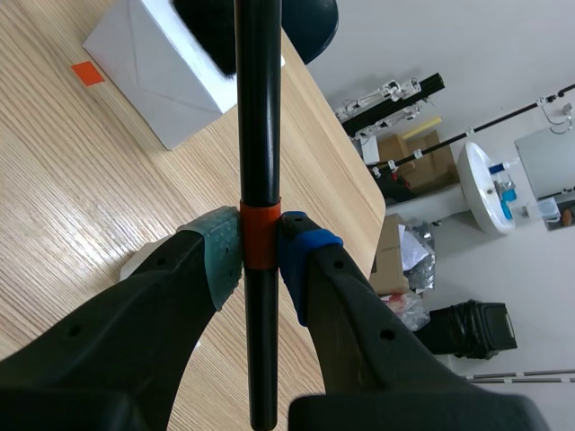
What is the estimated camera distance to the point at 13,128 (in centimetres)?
23.4

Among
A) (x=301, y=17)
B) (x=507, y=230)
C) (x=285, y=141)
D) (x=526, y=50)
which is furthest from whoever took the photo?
(x=507, y=230)

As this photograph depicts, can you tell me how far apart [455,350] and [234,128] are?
2143mm

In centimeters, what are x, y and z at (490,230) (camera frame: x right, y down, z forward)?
(121.4, 10.2, 213.9)

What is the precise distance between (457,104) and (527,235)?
3.005 ft

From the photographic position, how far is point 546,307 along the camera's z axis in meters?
1.962

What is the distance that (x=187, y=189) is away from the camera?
33.4cm

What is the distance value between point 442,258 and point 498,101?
41.94 inches

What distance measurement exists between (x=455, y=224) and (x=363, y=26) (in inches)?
56.79

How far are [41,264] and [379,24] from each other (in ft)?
5.659

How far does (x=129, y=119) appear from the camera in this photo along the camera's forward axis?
12.05 inches

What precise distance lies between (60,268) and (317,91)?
51.6cm

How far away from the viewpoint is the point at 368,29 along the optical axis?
1.609 m

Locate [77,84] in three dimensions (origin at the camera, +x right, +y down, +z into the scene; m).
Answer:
(-0.173, -0.104, 0.279)

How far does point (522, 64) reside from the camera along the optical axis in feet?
6.250

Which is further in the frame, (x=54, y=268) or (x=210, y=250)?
(x=54, y=268)

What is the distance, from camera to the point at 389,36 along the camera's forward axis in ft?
5.432

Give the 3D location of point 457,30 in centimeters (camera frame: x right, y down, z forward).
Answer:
(78.6, -87.4, 165.8)

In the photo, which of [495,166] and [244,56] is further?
[495,166]

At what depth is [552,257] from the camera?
2027mm

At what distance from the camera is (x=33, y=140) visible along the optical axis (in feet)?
0.793

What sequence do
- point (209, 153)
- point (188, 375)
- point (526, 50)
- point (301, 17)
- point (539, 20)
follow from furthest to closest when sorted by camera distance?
point (526, 50) → point (539, 20) → point (301, 17) → point (209, 153) → point (188, 375)

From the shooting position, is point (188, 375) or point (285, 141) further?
point (285, 141)
